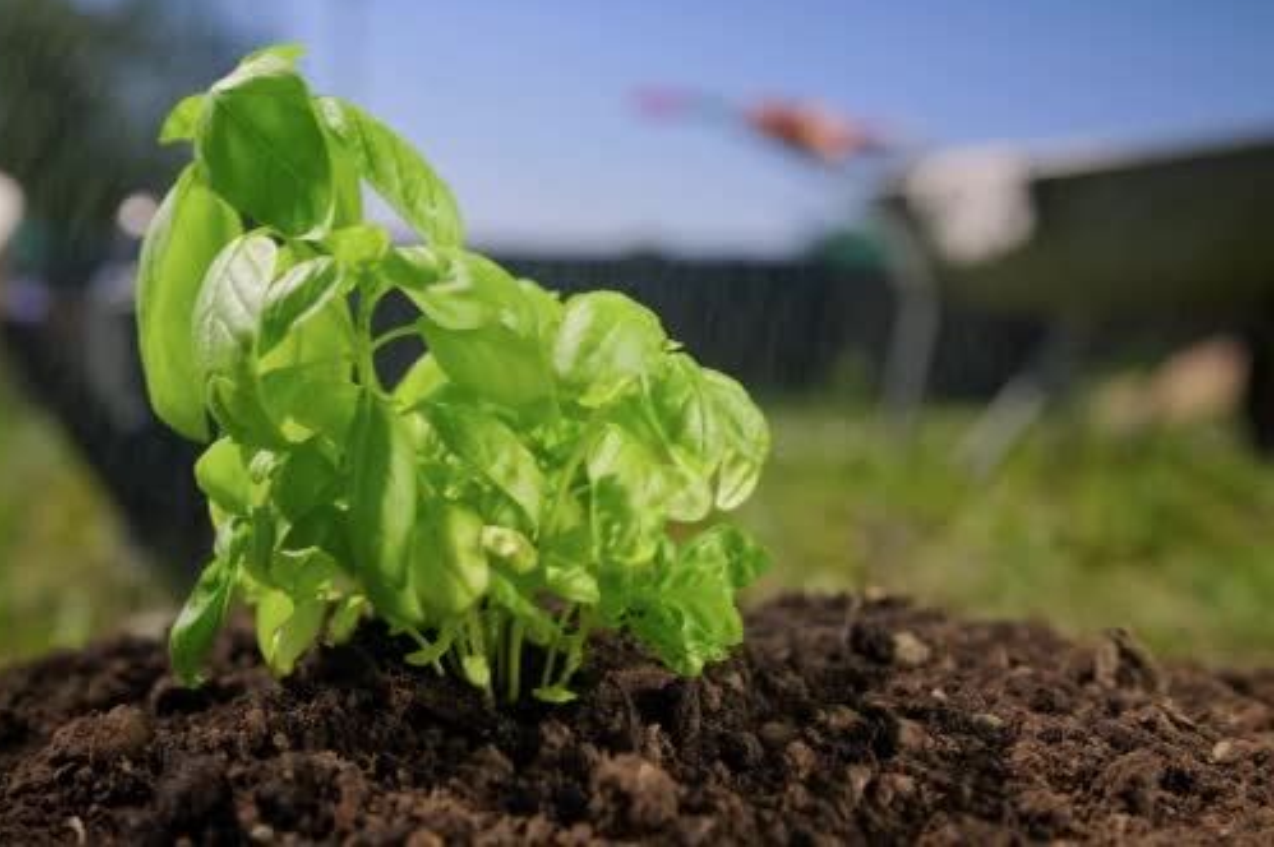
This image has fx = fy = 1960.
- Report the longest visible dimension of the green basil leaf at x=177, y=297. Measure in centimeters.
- 7.8cm
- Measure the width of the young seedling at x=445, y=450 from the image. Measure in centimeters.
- 21.6cm
